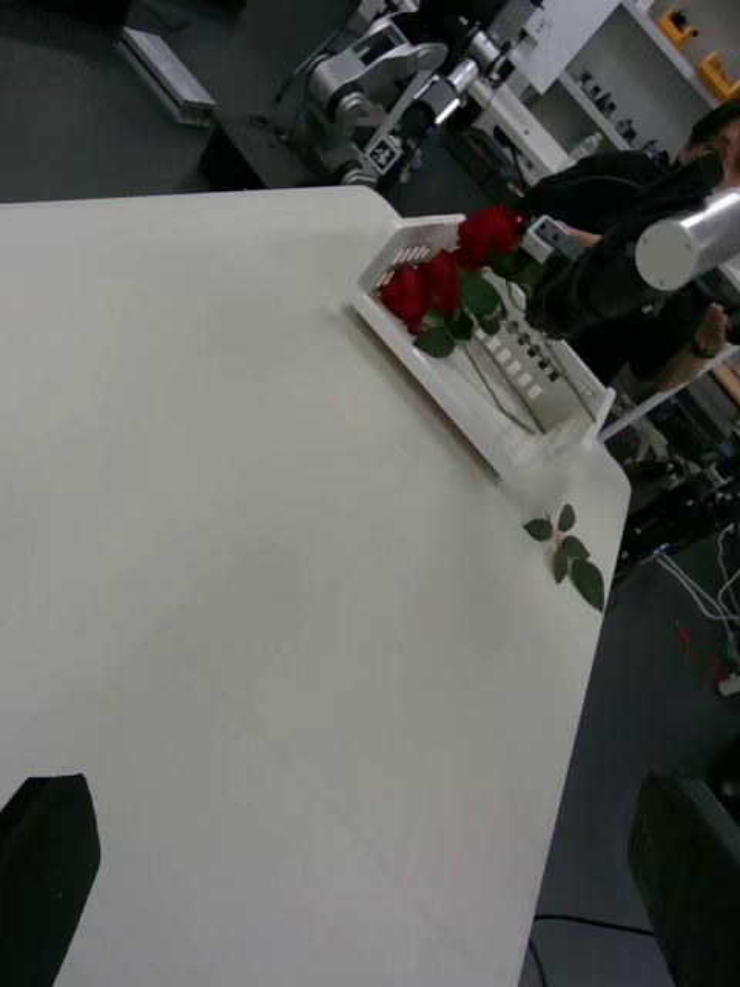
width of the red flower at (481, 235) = 5 centimetres
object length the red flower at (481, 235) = 9 centimetres
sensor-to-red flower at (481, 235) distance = 76 centimetres
